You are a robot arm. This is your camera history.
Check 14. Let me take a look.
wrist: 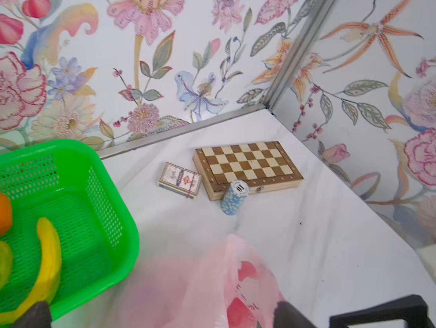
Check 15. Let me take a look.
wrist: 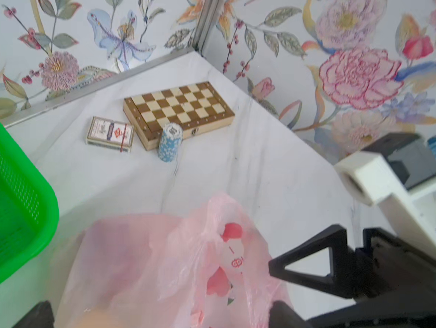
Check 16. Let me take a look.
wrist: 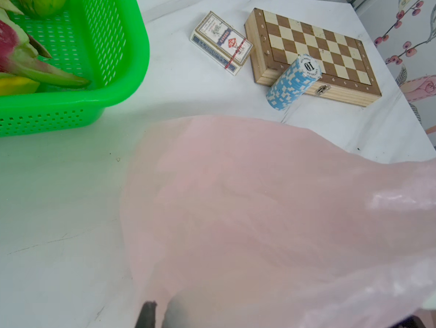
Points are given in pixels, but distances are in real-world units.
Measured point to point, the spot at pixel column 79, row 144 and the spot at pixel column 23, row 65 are 8.7 centimetres apart.
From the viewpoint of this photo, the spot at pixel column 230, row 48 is 39.8 centimetres away.
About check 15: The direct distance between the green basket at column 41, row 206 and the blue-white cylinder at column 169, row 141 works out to 24.4 centimetres.
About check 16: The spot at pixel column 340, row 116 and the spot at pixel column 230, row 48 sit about 22.8 centimetres from each other.
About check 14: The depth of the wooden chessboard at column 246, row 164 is 61.7 centimetres.
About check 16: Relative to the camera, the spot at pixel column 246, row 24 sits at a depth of 46.3 centimetres.
